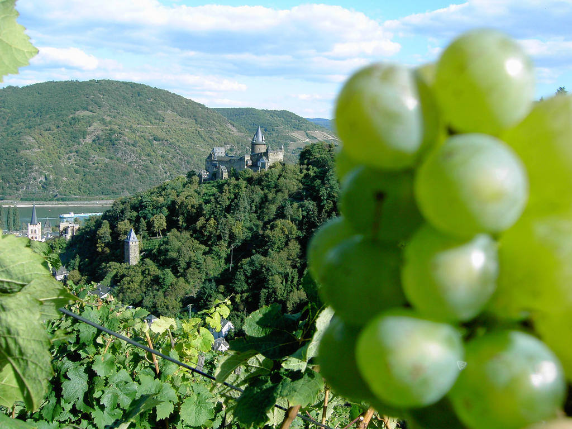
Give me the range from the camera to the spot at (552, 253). 9.7 centimeters
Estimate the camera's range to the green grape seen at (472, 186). 9.7 centimeters
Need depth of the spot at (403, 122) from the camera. 9.7 centimeters
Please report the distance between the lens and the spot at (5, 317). 9.9 centimeters
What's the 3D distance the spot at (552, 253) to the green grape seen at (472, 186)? 1.5 centimeters
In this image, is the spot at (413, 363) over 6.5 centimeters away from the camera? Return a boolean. true
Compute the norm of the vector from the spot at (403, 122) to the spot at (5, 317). 6.5 centimeters
